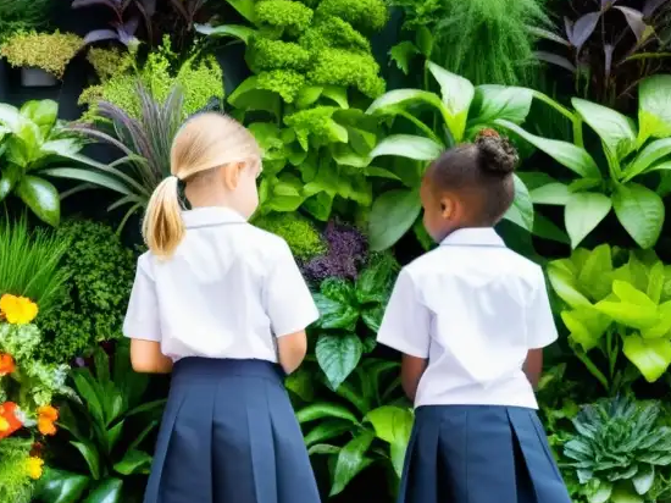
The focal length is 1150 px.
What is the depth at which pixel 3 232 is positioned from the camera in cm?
302

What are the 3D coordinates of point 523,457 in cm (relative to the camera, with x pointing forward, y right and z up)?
(277, 45, -49)

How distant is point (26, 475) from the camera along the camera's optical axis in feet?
9.27

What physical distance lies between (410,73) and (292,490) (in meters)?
1.33

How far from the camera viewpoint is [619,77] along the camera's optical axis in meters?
3.34

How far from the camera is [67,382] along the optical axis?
3.10 meters

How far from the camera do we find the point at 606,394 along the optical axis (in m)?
3.21

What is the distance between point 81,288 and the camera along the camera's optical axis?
3.05 meters

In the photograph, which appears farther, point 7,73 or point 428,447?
point 7,73

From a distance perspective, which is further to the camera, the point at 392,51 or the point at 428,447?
the point at 392,51

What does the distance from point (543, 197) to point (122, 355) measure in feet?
3.97

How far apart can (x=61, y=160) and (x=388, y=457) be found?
121 cm

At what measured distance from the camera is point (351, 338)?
3.02m

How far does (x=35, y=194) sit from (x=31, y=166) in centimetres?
10

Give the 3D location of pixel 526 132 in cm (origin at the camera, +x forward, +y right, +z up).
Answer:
(321, 51, 32)

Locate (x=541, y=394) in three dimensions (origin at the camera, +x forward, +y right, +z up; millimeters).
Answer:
(3179, 557, -391)

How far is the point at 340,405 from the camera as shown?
3.11 m

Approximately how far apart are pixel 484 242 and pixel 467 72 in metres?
0.58

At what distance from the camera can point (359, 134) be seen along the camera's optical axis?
317 cm

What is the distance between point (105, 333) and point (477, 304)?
0.97m
